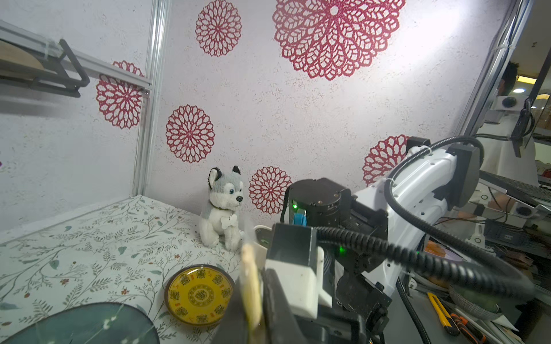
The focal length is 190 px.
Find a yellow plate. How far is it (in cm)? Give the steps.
Position in the image: (199, 288)
Endpoints: (185, 323), (209, 265)
Size in the image = √((209 − 185)² + (323 − 265)²) = 63 px
Actual size ≈ 13.3 cm
Distance = focal length × actual size / size in the image = 190 × 13.3 / 63 = 40.1 cm
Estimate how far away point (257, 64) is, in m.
0.665
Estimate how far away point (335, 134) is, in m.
0.646
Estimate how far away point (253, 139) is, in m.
0.707
